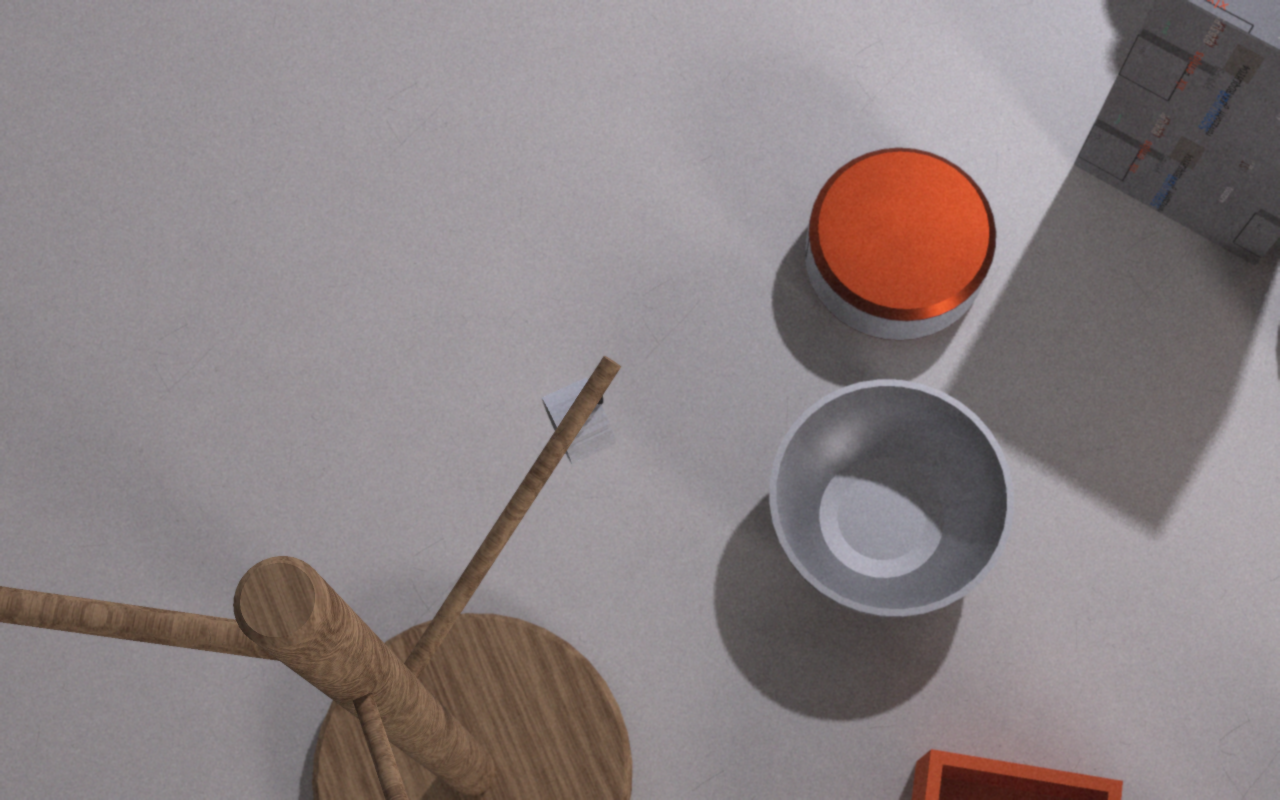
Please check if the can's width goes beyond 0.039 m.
yes

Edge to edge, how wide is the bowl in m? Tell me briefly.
The bowl: about 0.10 m.

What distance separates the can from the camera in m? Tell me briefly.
Maybe 0.80 m.

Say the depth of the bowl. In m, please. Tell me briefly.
Approximately 0.80 m.

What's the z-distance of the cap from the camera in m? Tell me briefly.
Somewhere near 0.55 m.

